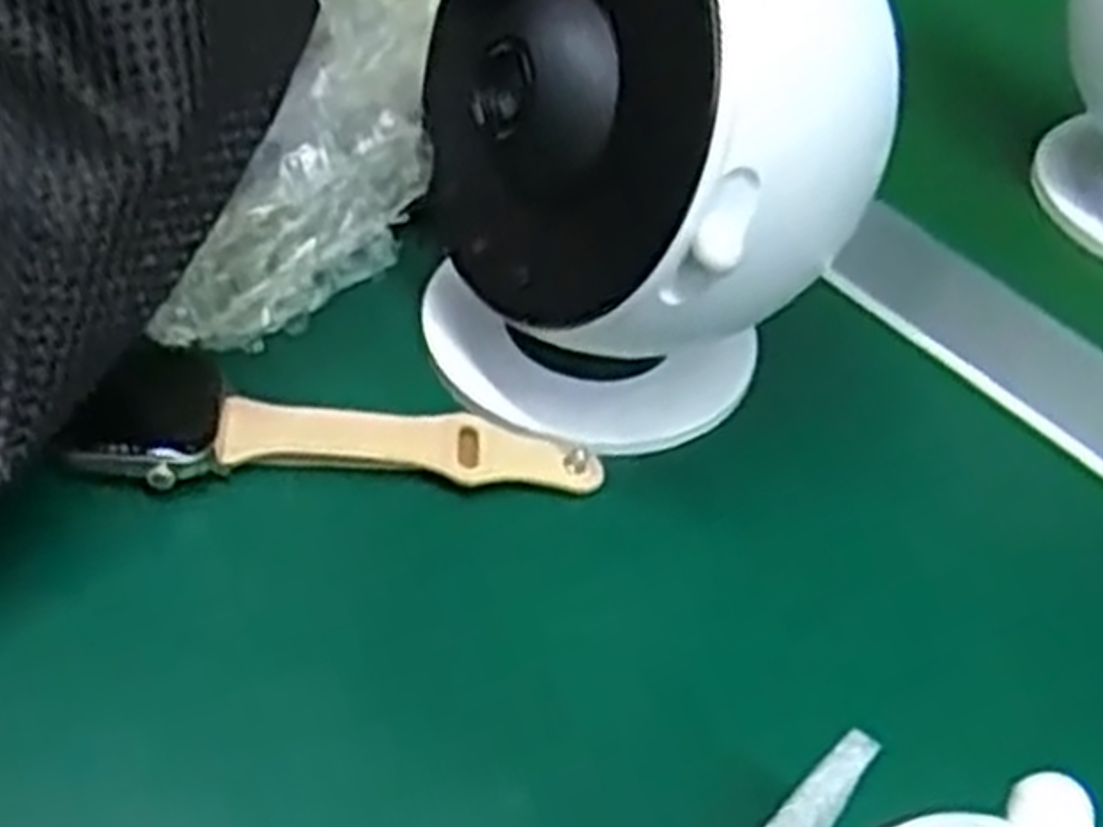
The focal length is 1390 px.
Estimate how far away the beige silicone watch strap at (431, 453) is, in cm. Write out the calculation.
Endpoints: (215, 434), (599, 461)
Physical size ≈ 9.2 cm
Size in pixels = √((599 − 215)² + (461 − 434)²) = 385 px
Depth = focal length × physical size / size in pixels = 1390 × 9.2 / 385 = 33.2 cm
